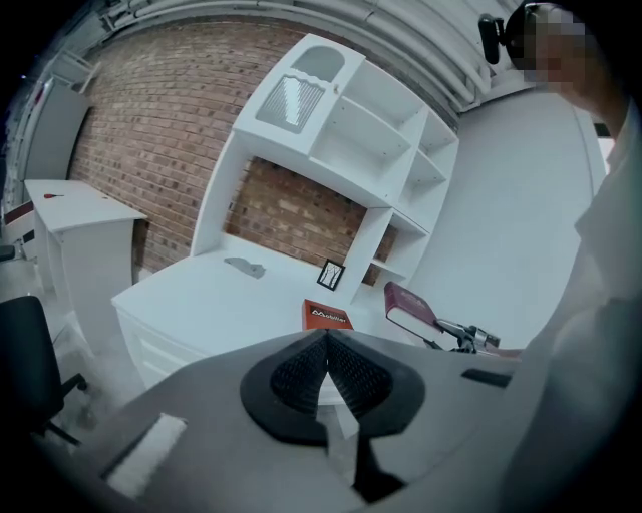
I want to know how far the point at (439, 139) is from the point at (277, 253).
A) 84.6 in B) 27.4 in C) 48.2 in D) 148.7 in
C
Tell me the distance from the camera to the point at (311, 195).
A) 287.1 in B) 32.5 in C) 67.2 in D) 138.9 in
B
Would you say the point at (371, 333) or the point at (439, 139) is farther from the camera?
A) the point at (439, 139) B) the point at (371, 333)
A
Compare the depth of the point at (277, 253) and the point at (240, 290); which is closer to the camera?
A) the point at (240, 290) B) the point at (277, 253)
A
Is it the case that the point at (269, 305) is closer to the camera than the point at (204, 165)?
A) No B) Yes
B
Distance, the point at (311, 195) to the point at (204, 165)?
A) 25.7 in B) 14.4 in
A
